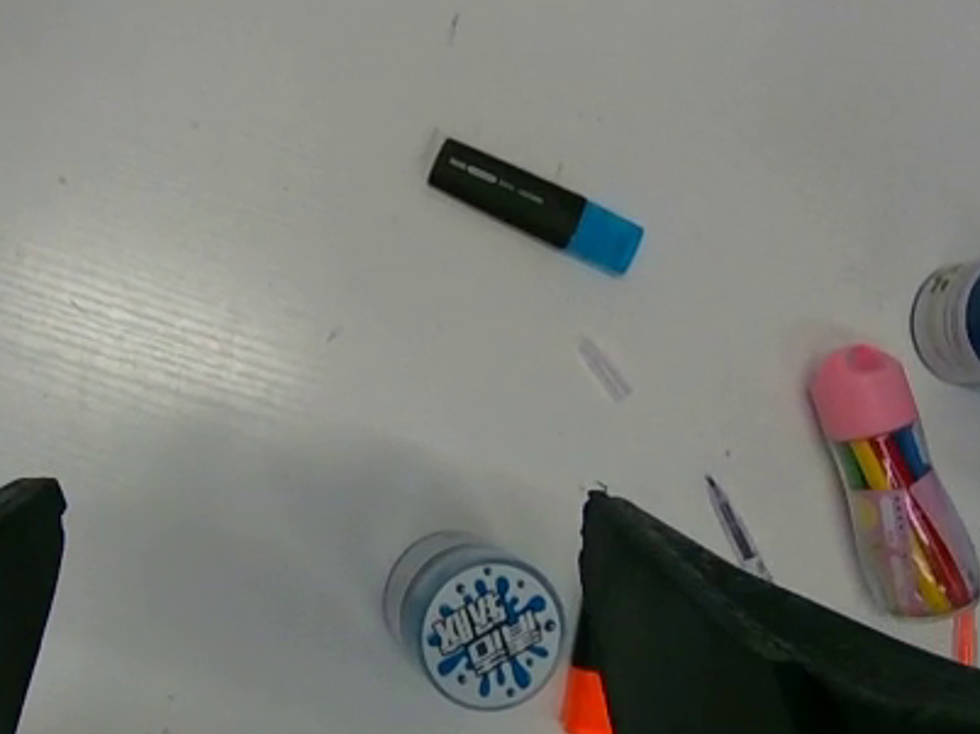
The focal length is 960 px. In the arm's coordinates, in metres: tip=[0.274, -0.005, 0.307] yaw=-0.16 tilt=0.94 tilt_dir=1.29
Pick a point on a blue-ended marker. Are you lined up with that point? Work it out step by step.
Blue-ended marker: pixel (530, 203)
Spot straight below the gripper: (233, 468)
Offset right in the image ≈ 0.134 m
Offset up in the image ≈ 0.124 m
Image right, in the arm's axes = (cos(yaw), sin(yaw)) = (cos(-0.16), sin(-0.16)) = (0.987, -0.159)
Image up, in the arm's axes = (-sin(yaw), cos(yaw)) = (0.159, 0.987)
Move = offset right * image right + offset up * image up = 0.134 * (0.987, -0.159) + 0.124 * (0.159, 0.987) = (0.152, 0.101) m
Goal = tip + move = (0.274, -0.005) + (0.152, 0.101) = (0.426, 0.096) m
Length of the move = sqrt(0.152^2 + 0.101^2) = 0.182 m
Lined up (within 0.02 m)? 0.182 >= 0.02, so no
